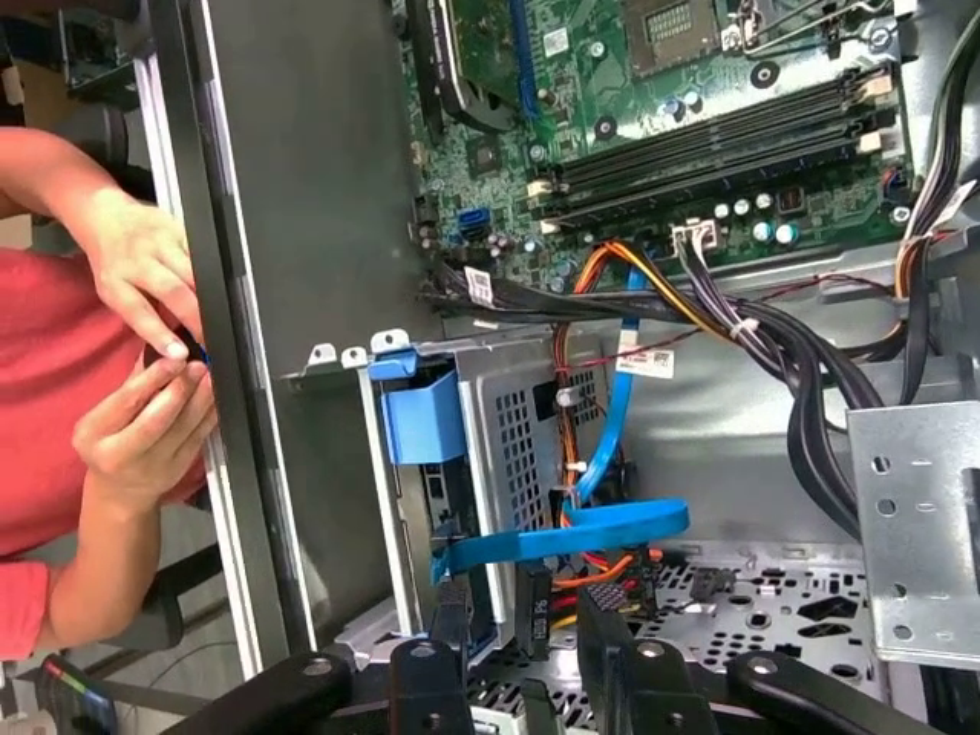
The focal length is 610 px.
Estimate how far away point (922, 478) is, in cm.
13.5
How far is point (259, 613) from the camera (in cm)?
24.5
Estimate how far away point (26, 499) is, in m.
0.630
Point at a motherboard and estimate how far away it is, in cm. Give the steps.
Position in the image: (579, 123)
Opposite edges: (412, 146), (905, 146)
Apparent size = 905 - 412 = 493 px
Real size ≈ 24.9 cm
Depth = focal length · real size / apparent size = 610 · 24.9 / 493 = 30.8 cm
